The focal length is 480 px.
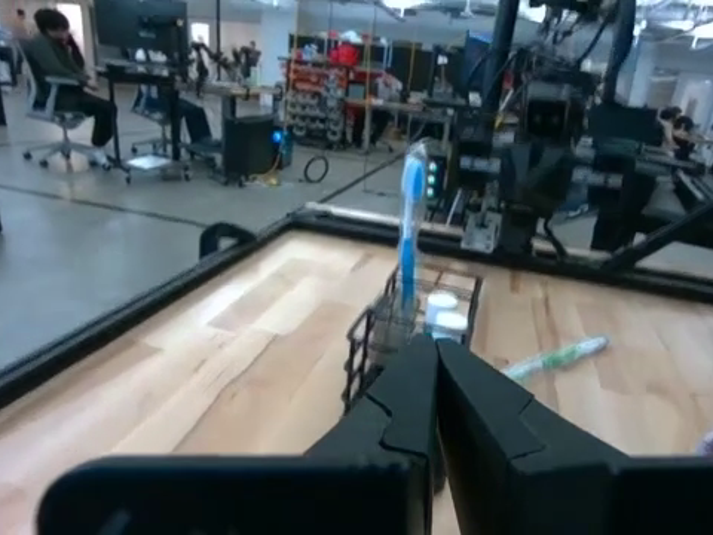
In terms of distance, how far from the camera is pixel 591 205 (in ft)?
1.618

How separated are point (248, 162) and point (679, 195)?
10.308 ft

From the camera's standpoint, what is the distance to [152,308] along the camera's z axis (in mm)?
516

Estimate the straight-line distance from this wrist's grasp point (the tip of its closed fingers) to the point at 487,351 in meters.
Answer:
0.415

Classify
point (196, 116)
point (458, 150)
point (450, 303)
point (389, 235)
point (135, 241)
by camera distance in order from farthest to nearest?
point (196, 116)
point (135, 241)
point (389, 235)
point (458, 150)
point (450, 303)

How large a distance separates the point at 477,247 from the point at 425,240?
0.270ft

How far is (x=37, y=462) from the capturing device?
34.2cm

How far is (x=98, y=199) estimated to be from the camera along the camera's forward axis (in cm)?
323.4

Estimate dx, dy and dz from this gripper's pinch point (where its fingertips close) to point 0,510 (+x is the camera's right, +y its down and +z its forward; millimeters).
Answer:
(-237, 130, 201)

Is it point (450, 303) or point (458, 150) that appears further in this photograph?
point (458, 150)

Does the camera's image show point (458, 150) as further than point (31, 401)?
Yes

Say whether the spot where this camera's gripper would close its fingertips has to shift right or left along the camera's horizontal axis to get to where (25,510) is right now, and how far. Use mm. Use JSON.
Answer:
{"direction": "left", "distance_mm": 223}

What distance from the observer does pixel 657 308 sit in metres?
0.630

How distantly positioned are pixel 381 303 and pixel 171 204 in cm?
320.0

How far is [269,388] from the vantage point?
424 mm

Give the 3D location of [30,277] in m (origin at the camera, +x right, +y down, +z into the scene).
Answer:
(-1.436, 0.043, 2.214)

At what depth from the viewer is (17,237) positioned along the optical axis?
2.611 m

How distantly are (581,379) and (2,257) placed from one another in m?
2.702

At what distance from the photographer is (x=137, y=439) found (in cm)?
36.5

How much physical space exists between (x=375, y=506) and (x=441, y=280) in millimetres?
632

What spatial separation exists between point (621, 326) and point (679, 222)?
239 millimetres

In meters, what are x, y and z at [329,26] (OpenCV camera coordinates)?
(-0.231, -2.080, 4.172)

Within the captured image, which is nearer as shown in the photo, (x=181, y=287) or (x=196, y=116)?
(x=181, y=287)

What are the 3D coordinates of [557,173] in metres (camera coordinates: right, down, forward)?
(0.208, -0.097, 0.482)

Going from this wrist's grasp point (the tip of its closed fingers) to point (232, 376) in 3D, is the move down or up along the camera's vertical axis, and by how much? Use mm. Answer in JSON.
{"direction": "down", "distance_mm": 77}

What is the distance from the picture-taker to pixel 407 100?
164.35 inches

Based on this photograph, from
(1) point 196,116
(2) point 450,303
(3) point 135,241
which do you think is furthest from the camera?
(1) point 196,116
